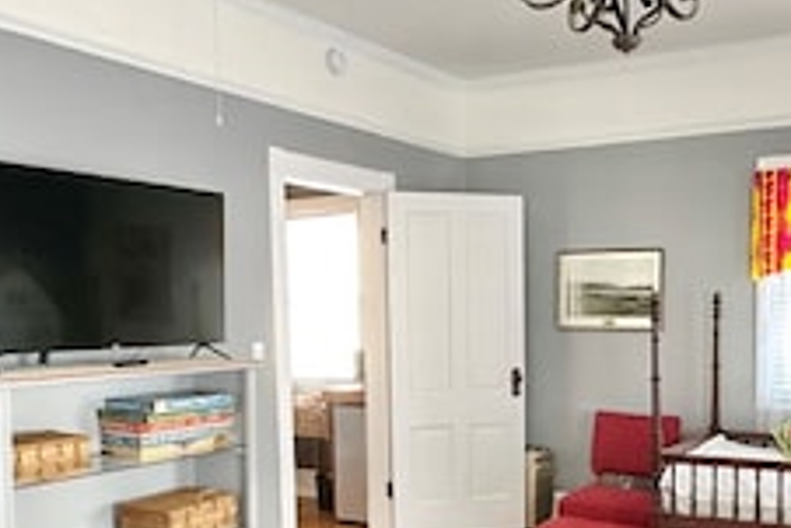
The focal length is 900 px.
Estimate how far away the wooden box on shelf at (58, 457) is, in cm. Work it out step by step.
Edge pixels: (12, 460), (93, 451)
Physical span ≈ 28.4 cm
Span in pixels = sqrt((93 - 12)^2 + (460 - 451)^2) = 81 px
Depth = focal length * physical span / span in pixels = 900 * 28.4 / 81 = 315.6 cm
